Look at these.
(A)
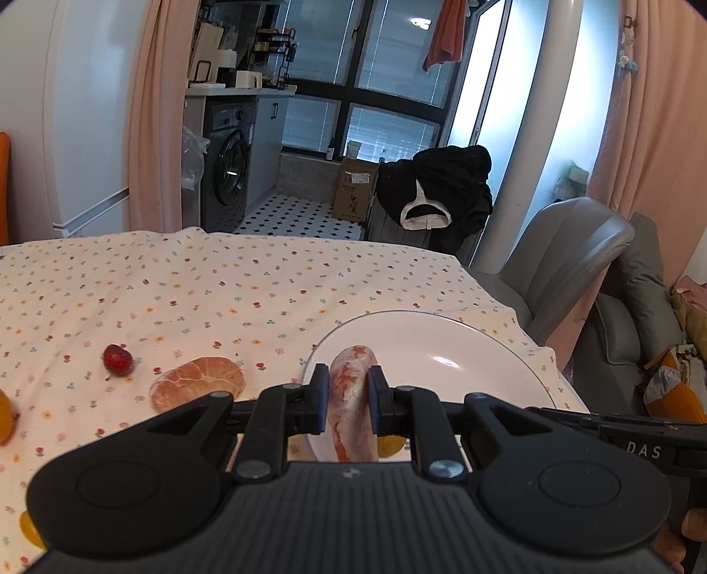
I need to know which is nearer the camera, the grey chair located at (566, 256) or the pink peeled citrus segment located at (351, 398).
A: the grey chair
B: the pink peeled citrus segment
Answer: B: the pink peeled citrus segment
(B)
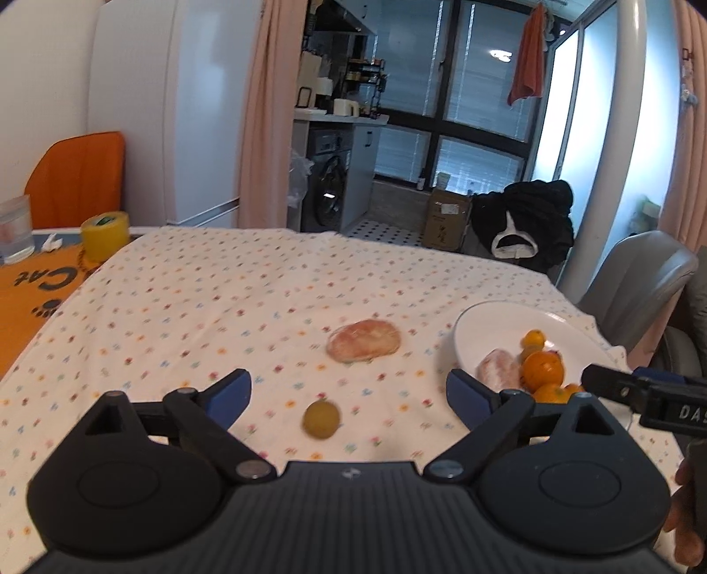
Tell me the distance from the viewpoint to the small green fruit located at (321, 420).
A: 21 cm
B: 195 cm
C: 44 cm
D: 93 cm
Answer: A: 21 cm
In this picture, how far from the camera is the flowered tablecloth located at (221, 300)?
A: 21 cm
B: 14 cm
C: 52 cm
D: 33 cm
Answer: D: 33 cm
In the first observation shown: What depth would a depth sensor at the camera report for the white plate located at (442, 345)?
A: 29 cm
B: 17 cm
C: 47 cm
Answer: A: 29 cm
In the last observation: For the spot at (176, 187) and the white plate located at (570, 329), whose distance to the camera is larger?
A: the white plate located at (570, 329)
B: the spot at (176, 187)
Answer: B: the spot at (176, 187)
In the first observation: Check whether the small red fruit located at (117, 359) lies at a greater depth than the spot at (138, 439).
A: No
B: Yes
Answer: B: Yes
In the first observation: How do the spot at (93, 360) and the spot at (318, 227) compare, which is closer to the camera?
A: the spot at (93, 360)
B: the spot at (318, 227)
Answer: A: the spot at (93, 360)
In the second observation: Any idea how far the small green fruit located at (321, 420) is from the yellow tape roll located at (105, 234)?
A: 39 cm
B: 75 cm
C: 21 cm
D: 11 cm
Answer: A: 39 cm
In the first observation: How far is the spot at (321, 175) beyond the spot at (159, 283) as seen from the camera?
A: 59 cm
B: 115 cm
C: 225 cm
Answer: C: 225 cm
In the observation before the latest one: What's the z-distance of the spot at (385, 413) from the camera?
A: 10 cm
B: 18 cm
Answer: A: 10 cm
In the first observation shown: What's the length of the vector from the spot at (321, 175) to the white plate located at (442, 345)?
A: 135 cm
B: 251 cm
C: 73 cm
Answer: B: 251 cm
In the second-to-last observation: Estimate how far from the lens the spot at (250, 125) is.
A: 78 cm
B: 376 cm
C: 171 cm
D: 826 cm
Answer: C: 171 cm
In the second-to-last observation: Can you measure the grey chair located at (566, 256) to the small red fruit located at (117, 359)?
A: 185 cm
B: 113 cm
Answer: B: 113 cm
